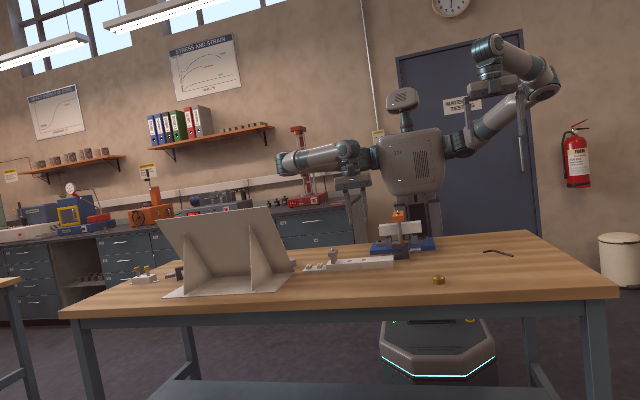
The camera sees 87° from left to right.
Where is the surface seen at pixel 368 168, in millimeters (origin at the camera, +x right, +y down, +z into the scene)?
(239, -155, 1674)

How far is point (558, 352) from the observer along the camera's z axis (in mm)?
1858

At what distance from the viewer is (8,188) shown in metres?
4.285

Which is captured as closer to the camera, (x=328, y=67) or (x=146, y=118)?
(x=328, y=67)

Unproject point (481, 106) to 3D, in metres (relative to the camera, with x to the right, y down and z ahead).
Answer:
(1.358, -0.786, 2.860)

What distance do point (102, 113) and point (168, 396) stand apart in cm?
343.8

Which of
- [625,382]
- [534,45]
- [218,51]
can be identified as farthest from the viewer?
[218,51]

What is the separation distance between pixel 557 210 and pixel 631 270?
619 mm

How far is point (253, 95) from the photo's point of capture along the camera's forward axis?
333.1cm

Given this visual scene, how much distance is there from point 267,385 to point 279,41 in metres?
2.883

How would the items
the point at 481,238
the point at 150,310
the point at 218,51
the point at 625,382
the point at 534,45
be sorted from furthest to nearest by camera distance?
1. the point at 218,51
2. the point at 534,45
3. the point at 625,382
4. the point at 481,238
5. the point at 150,310

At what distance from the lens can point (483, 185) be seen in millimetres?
2929

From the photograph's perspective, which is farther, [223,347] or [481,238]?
[223,347]

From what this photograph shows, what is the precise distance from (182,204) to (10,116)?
2555 mm

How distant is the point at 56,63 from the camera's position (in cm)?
405.6

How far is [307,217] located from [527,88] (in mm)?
1712

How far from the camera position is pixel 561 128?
271.9 centimetres

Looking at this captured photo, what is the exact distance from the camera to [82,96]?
383.7 centimetres

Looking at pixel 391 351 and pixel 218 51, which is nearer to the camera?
pixel 391 351

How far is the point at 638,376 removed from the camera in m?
1.594

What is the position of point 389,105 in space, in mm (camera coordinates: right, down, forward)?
(330, -448, 1613)

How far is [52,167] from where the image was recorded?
147.98 inches

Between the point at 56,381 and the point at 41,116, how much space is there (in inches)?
123.38
